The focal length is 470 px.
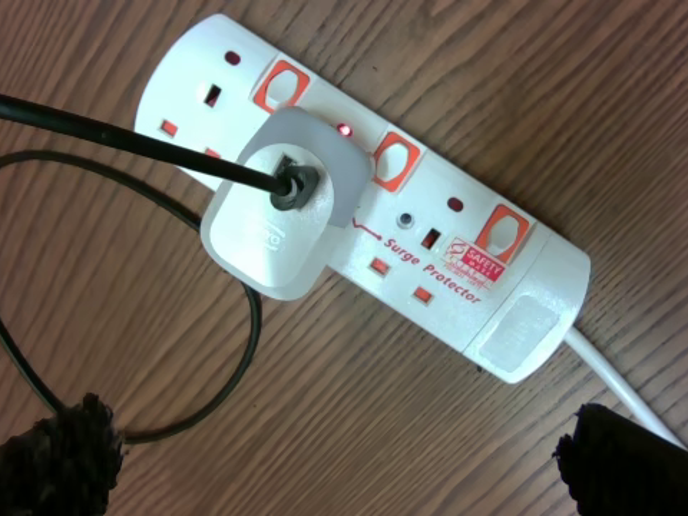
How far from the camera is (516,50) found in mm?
194

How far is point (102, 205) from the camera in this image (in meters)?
0.242

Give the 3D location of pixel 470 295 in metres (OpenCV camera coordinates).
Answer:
(0.053, 0.016, 0.195)

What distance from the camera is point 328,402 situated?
0.815 feet

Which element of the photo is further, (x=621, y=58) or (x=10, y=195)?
(x=10, y=195)

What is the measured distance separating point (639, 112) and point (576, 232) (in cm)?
5.6

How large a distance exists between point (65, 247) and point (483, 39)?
23.4 cm

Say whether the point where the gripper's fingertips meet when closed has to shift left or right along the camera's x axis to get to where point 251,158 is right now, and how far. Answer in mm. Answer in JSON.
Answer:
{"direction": "left", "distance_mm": 33}

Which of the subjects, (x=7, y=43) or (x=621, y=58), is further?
(x=7, y=43)

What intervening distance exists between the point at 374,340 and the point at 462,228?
7.8 centimetres

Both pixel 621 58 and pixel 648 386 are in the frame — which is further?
pixel 648 386

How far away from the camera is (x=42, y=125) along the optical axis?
0.310ft

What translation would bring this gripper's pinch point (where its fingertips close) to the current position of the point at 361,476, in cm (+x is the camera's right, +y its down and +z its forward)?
(0.9, 8.6, 16.1)

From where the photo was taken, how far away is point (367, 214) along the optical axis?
0.638ft

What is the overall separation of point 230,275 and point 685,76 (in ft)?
0.729

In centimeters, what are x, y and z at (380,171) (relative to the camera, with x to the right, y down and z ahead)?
(1.5, -3.5, 19.0)

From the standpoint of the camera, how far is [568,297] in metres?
0.190

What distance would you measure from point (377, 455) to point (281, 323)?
0.089 meters

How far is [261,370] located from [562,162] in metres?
0.180

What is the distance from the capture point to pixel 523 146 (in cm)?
20.3

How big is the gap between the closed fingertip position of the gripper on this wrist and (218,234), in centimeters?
9.9

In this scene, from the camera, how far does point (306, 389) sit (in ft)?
0.816

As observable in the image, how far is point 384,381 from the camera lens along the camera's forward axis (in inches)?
9.47

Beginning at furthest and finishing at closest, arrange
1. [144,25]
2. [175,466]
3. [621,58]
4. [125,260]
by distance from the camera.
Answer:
1. [175,466]
2. [125,260]
3. [144,25]
4. [621,58]

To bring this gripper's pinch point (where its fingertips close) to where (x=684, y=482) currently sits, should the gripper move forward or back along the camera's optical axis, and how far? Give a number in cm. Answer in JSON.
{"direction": "back", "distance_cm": 3.0}

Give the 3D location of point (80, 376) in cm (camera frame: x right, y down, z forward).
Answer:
(-15.2, 6.9, 27.0)

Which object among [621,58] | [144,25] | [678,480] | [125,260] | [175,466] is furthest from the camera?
[175,466]
